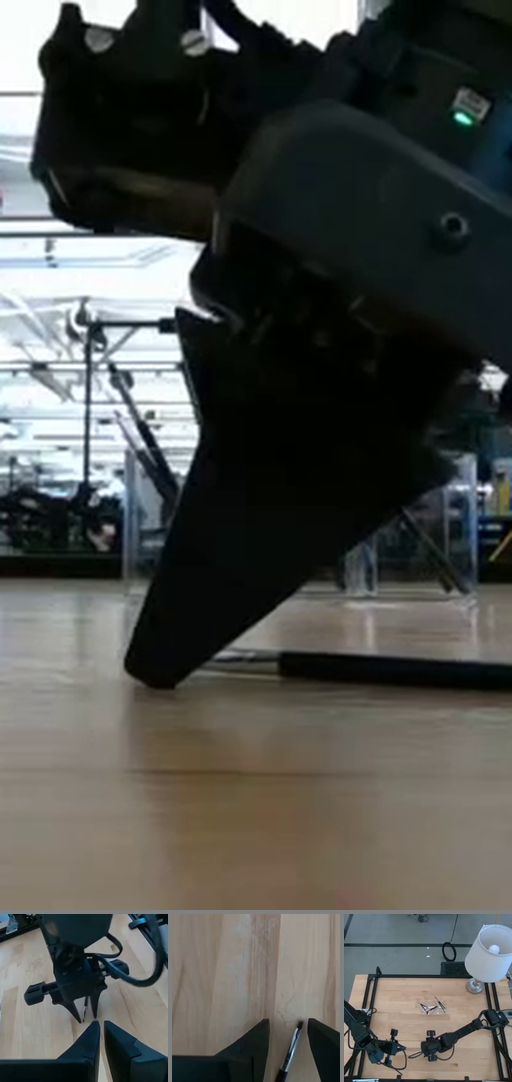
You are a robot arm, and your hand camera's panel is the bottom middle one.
For the fingers to point straight at the stick at 291,1049, how much horizontal and vertical travel is needed? Reply in plain English. Answer: In the plane normal to the approach direction, the tool must move to align with the stick at 291,1049 by 0.2 cm right and 1.3 cm down.
